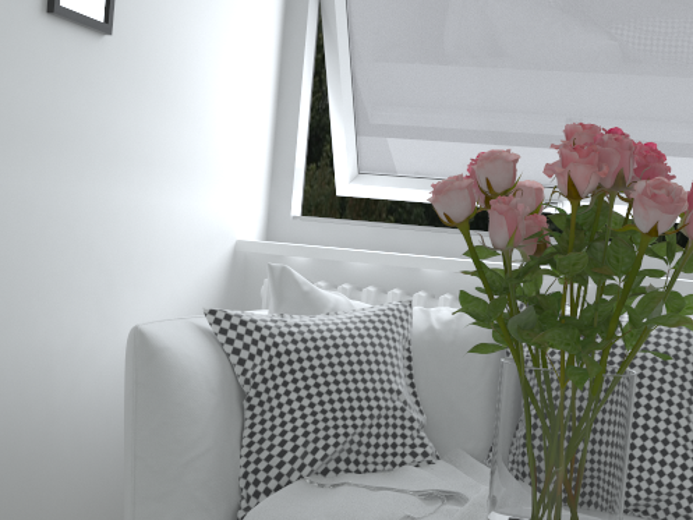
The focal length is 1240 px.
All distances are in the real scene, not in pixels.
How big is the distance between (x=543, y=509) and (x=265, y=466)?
1009 millimetres

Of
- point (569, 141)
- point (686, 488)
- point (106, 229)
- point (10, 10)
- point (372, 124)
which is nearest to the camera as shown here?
point (569, 141)

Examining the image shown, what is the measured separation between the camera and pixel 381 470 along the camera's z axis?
2.46 meters

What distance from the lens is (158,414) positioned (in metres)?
2.18

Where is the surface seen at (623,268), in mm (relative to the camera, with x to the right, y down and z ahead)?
(306, 9, 1356)

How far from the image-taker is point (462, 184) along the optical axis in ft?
4.59

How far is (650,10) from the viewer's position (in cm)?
319

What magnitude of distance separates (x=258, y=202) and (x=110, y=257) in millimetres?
818

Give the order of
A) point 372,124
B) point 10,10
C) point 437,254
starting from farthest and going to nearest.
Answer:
point 372,124, point 437,254, point 10,10

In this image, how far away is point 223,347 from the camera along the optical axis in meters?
2.41

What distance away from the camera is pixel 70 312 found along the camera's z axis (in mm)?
2389

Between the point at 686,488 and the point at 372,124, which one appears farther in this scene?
the point at 372,124

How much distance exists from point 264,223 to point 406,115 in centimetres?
55

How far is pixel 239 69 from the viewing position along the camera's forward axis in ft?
10.1

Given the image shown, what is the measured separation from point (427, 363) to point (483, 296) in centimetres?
49

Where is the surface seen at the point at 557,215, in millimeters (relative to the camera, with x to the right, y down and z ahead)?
(246, -52, 1441)

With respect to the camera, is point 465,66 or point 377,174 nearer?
point 465,66

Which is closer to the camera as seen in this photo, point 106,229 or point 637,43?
point 106,229

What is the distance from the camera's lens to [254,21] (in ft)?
10.3

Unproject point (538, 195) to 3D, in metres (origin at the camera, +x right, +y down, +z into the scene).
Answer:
(0.25, -0.08, 1.61)

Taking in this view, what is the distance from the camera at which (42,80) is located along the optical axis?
2.23 m

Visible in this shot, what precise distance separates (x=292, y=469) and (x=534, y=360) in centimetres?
94

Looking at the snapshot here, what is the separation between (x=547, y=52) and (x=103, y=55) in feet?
4.48
